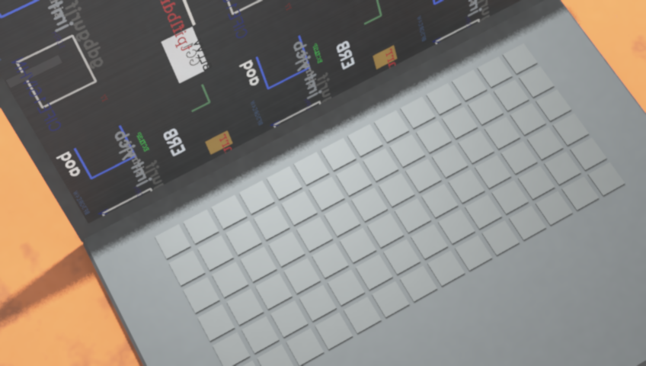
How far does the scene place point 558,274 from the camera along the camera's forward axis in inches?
24.19

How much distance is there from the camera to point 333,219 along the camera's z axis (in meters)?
0.629

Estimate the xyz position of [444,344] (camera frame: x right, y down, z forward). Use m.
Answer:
(0.070, 0.092, 0.601)

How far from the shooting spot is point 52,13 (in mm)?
538

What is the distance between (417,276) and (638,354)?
0.435 feet

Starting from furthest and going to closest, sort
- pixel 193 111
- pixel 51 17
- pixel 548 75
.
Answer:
pixel 548 75
pixel 193 111
pixel 51 17

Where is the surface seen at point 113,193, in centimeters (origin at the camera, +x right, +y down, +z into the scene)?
(-12.4, 0.6, 61.9)

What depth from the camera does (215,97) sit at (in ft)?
2.009

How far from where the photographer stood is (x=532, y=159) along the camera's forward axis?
25.22 inches

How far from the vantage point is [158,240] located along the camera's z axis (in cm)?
62.7

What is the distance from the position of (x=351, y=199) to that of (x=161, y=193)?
0.116m

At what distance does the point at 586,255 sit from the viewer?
24.35 inches

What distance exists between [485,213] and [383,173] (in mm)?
66

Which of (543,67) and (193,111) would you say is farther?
(543,67)

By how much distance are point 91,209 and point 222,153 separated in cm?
8.5

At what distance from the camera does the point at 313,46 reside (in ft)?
2.042

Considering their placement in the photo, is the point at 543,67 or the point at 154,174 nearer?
the point at 154,174

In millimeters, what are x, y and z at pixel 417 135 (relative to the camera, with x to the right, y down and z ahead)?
(59, -30, 649)

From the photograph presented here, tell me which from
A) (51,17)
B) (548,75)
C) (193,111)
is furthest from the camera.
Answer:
(548,75)

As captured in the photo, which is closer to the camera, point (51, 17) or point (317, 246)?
point (51, 17)

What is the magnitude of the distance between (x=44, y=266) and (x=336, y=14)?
23.3cm

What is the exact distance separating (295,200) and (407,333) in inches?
4.11

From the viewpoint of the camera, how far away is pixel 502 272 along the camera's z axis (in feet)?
2.020
